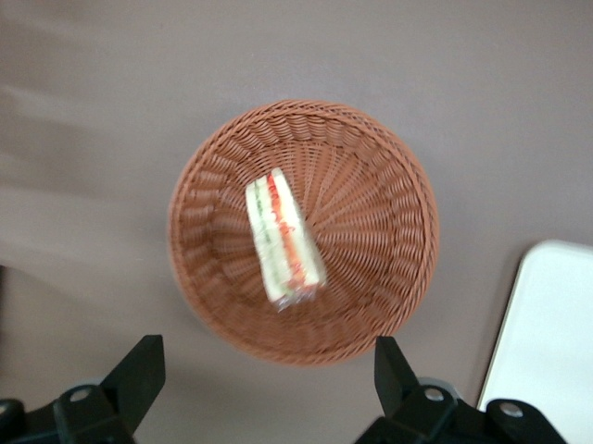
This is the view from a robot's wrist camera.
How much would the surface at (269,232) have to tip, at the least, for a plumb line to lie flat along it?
~49°
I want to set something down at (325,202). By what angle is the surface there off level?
~3°
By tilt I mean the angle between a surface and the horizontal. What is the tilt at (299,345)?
~54°
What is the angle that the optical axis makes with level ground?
~82°
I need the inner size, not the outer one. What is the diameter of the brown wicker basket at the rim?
~272 mm
